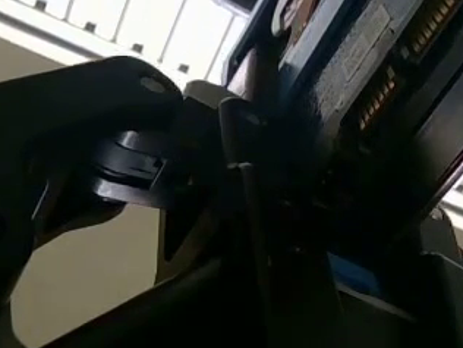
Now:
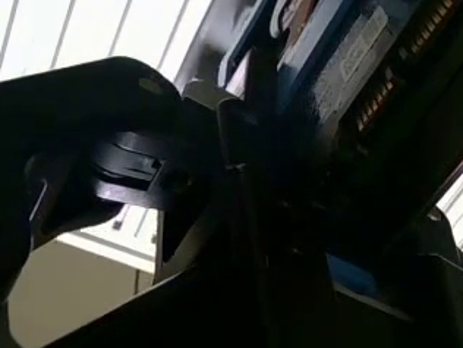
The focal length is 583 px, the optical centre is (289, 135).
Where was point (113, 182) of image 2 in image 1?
on the gripper
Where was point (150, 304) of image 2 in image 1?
on the gripper
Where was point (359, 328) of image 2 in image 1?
on the gripper
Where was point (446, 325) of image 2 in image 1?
on the gripper
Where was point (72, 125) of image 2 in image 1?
on the gripper
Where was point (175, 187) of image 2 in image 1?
on the gripper
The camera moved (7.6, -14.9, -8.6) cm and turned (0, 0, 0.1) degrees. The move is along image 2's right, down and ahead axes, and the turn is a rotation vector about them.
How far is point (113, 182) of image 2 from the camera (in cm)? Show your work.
Match in image 1: it moves with the camera, so can't triangulate
Depth by eye: about 10.7 cm
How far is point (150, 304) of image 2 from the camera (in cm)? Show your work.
Match in image 1: it moves with the camera, so can't triangulate
Depth by eye: about 7.8 cm
